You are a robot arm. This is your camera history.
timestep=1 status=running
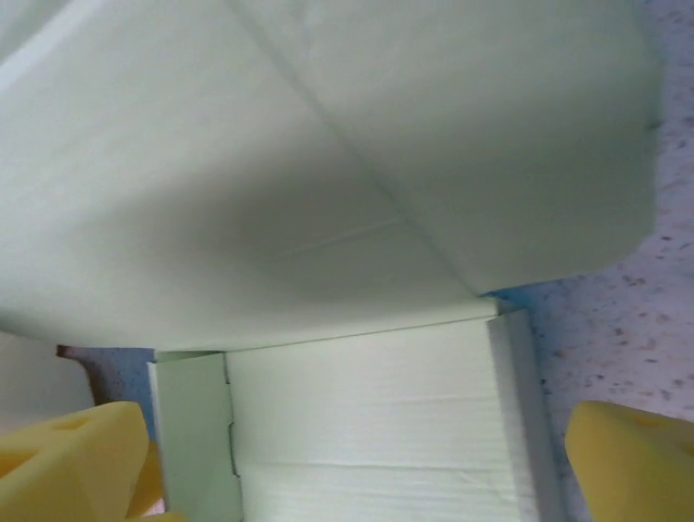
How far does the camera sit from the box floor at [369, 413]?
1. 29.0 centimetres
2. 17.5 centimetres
2
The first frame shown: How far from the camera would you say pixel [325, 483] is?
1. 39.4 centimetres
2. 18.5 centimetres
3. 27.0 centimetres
2
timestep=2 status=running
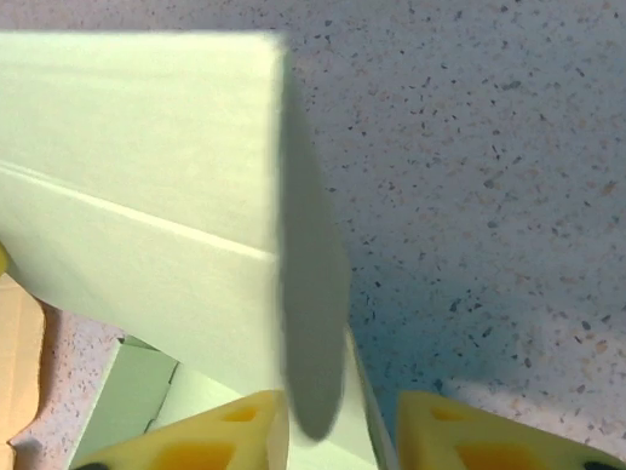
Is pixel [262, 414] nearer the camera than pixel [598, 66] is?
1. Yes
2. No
1
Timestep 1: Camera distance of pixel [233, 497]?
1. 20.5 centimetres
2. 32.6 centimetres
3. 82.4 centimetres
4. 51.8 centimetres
1
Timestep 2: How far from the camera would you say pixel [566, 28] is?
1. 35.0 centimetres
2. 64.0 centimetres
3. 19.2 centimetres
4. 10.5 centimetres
3
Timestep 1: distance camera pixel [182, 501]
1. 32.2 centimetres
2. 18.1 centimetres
2
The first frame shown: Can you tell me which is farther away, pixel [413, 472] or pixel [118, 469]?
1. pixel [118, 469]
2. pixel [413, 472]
2
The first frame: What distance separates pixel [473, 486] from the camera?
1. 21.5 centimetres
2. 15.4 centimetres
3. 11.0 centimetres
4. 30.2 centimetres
2
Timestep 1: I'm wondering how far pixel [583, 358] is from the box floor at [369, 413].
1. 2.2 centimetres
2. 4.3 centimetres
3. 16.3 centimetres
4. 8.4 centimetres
4
